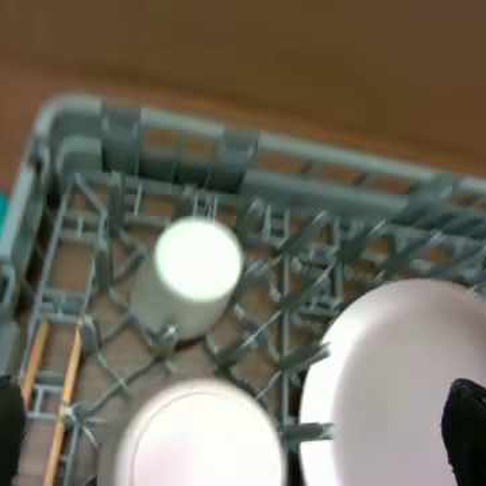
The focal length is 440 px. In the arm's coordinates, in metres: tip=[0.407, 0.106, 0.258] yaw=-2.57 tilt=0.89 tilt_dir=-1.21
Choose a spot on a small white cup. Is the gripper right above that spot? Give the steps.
Small white cup: at (197, 263)
Going straight down, the gripper lands at: (156, 427)
Gap right in the picture ~ 0.016 m
Gap up in the picture ~ 0.095 m
Picture right, in the arm's axes = (cos(yaw), sin(yaw)) = (cos(-2.57), sin(-2.57)) = (-0.841, -0.541)
Picture up, in the arm's axes = (-sin(yaw), cos(yaw)) = (0.541, -0.841)
Move = gap right * picture right + gap up * picture up = 0.016 * (-0.841, -0.541) + 0.095 * (0.541, -0.841) = (0.038, -0.089) m
Goal = tip + move = (0.407, 0.106) + (0.038, -0.089) = (0.445, 0.017) m
Distance to move = sqrt(0.038**2 + (-0.089)**2) = 0.097 m
Lined up (within 0.02 m)? 0.097 >= 0.02, so no
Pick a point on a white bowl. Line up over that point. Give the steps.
White bowl: at (195, 439)
Going straight down, the gripper lands at: (156, 427)
Gap right in the picture ~ 0.022 m
Gap up in the picture ~ -0.006 m
Picture right, in the arm's axes = (cos(yaw), sin(yaw)) = (cos(-2.57), sin(-2.57)) = (-0.841, -0.541)
Picture up, in the arm's axes = (-sin(yaw), cos(yaw)) = (0.541, -0.841)
Move = gap right * picture right + gap up * picture up = 0.022 * (-0.841, -0.541) + (-0.006) * (0.541, -0.841) = (-0.022, -0.007) m
Goal = tip + move = (0.407, 0.106) + (-0.022, -0.007) = (0.385, 0.099) m
Distance to move = sqrt((-0.022)**2 + (-0.007)**2) = 0.023 m
Lined up before the move (within 0.02 m)? 0.023 >= 0.02, so no
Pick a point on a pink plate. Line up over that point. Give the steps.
Pink plate: at (439, 378)
Going straight down, the gripper lands at: (156, 427)
Gap right in the picture ~ 0.168 m
Gap up in the picture ~ 0.029 m
Picture right, in the arm's axes = (cos(yaw), sin(yaw)) = (cos(-2.57), sin(-2.57)) = (-0.841, -0.541)
Picture up, in the arm's axes = (-sin(yaw), cos(yaw)) = (0.541, -0.841)
Move = gap right * picture right + gap up * picture up = 0.168 * (-0.841, -0.541) + 0.029 * (0.541, -0.841) = (-0.126, -0.115) m
Goal = tip + move = (0.407, 0.106) + (-0.126, -0.115) = (0.281, -0.009) m
Distance to move = sqrt((-0.126)**2 + (-0.115)**2) = 0.171 m
Lined up before the move (within 0.02 m)? 0.171 >= 0.02, so no
